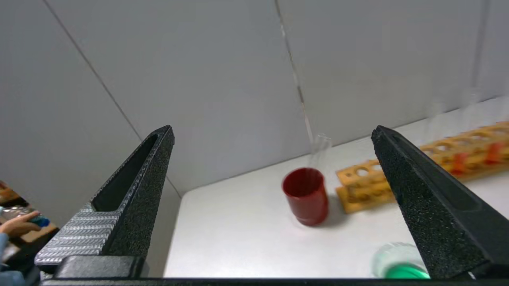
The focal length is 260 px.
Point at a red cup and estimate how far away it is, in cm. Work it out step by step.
Position in the image: (303, 186)
Edges: (300, 168), (310, 225)
Span in the image = sqrt((310 - 300)^2 + (225 - 168)^2) = 58 px
Actual span: about 11.2 cm
Depth = focal length * actual span / span in the image = 260 * 11.2 / 58 = 50.2 cm
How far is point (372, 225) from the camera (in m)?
0.465
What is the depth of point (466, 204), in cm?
7.4
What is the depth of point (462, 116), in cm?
60.5
